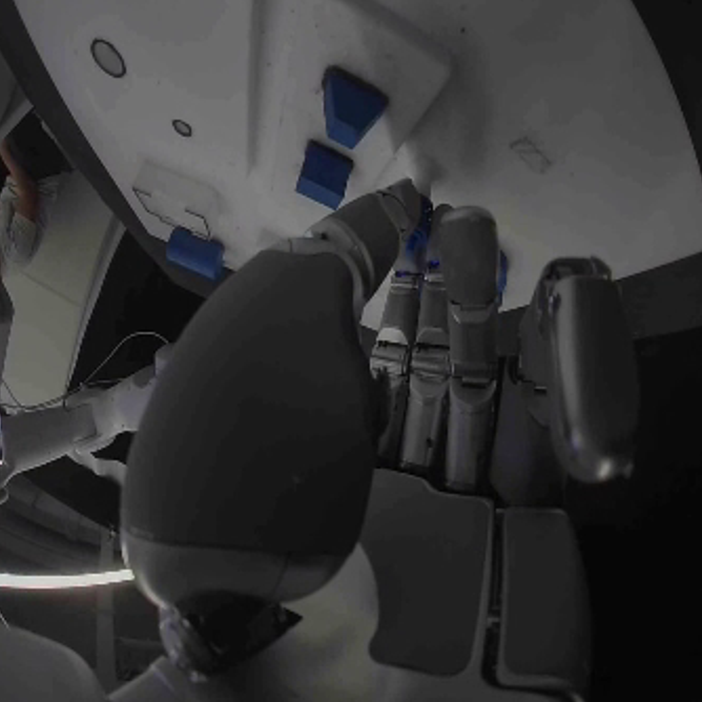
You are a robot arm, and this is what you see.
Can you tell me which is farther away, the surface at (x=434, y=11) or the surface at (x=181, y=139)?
the surface at (x=181, y=139)
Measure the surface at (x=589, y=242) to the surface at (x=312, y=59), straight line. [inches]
6.1 inches
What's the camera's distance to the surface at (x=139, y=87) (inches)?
3.5 inches
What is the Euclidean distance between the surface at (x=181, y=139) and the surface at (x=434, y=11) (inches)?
5.5 inches
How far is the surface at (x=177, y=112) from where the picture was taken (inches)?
4.1 inches
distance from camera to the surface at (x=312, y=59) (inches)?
2.9 inches
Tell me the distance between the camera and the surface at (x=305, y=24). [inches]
2.4 inches
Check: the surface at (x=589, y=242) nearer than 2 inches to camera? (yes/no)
no
